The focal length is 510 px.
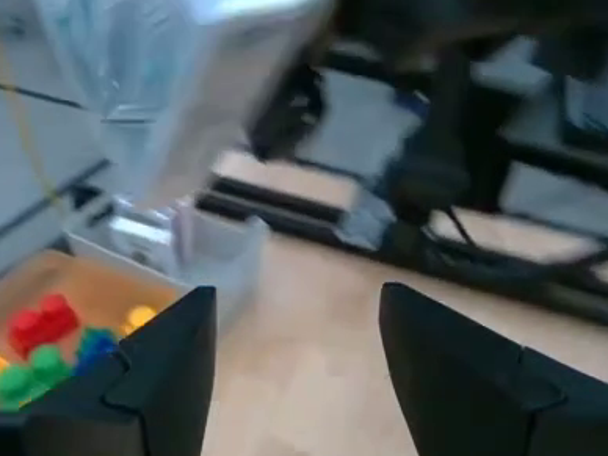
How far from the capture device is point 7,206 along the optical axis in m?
2.104

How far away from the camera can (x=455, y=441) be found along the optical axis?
0.079 meters

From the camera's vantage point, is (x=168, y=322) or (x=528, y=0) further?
(x=528, y=0)

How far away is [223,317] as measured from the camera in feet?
1.758

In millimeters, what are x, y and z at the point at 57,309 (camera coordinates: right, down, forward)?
(-250, 83, 491)

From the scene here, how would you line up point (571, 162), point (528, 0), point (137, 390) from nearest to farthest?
point (137, 390)
point (528, 0)
point (571, 162)

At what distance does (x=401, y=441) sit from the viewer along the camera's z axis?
459mm

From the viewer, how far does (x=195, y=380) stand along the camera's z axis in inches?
3.25

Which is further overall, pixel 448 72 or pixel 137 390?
pixel 448 72

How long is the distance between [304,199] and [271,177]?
0.304 ft

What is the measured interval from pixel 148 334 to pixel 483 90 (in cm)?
97.9

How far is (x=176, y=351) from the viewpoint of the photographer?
7.3 cm

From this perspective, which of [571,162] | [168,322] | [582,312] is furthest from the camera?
[571,162]

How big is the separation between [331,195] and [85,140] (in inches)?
90.83

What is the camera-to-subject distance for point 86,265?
19.83 inches

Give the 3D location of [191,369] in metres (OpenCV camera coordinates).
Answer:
(-0.018, 0.022, 0.080)

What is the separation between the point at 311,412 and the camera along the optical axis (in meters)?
0.471

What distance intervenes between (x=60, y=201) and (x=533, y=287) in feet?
6.780

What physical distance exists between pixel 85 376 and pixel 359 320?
0.524 m

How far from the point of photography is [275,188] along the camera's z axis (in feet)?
2.563

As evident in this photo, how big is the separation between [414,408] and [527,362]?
0.026m

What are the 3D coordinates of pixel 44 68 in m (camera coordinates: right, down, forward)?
(-1.904, -1.174, 3.499)

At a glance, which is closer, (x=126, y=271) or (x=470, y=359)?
(x=470, y=359)
